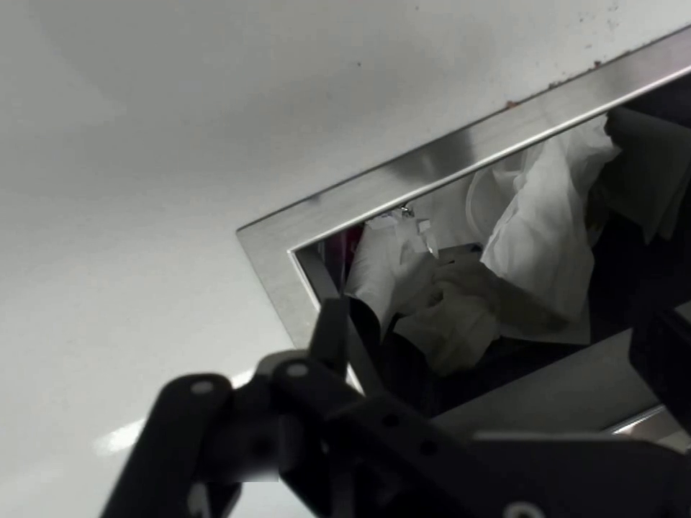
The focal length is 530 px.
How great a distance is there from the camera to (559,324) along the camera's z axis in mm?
459

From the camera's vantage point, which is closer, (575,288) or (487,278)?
(575,288)

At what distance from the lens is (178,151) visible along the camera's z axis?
218 mm

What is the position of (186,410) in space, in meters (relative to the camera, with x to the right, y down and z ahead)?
(-0.030, 0.029, 0.103)

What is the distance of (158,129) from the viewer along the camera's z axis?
216 millimetres

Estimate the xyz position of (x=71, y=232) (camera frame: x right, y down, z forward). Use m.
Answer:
(-0.111, -0.011, 0.225)

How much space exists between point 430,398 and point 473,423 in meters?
0.15

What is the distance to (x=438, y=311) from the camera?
0.47 metres

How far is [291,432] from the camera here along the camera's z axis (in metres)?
0.11

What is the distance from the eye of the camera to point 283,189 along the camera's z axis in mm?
224

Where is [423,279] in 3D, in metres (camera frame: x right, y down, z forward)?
(0.070, 0.018, 0.465)

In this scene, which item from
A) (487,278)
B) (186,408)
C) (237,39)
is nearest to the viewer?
(186,408)

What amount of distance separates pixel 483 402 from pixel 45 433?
23.6 centimetres

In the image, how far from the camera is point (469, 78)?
0.703ft

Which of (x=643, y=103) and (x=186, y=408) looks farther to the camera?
(x=643, y=103)

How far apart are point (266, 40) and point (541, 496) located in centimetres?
19.0

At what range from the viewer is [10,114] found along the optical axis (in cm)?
21.3

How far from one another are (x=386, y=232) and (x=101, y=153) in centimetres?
26.1

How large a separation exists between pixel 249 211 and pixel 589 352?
0.768 feet

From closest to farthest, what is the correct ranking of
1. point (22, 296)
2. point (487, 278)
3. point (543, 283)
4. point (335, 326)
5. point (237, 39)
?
point (335, 326)
point (237, 39)
point (22, 296)
point (543, 283)
point (487, 278)

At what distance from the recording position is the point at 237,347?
24.1cm

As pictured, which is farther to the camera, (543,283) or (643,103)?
(643,103)

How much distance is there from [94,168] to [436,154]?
0.14 m
